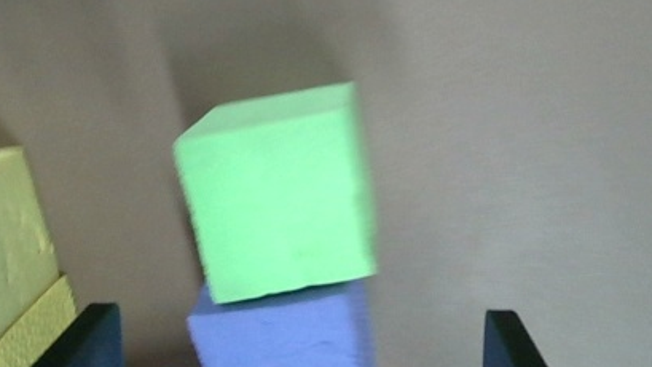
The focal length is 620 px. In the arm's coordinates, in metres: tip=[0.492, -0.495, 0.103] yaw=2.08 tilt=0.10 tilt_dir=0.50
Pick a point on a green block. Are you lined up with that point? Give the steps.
Green block: at (278, 192)
Going straight down, the gripper lands at: (312, 271)
Offset right in the picture ≈ -0.011 m
Offset up in the picture ≈ 0.028 m
Picture right, in the arm's axes = (cos(yaw), sin(yaw)) = (cos(2.08), sin(2.08)) = (-0.487, 0.873)
Picture up, in the arm's axes = (-sin(yaw), cos(yaw)) = (-0.873, -0.487)
Move = offset right × picture right + offset up × picture up = -0.011 × (-0.487, 0.873) + 0.028 × (-0.873, -0.487) = (-0.019, -0.023) m
Target = tip + move = (0.492, -0.495) + (-0.019, -0.023) = (0.473, -0.518) m
Distance to move = √((-0.019)² + (-0.023)²) = 0.030 m
Lined up (within 0.02 m)? 0.030 ≥ 0.02, so no
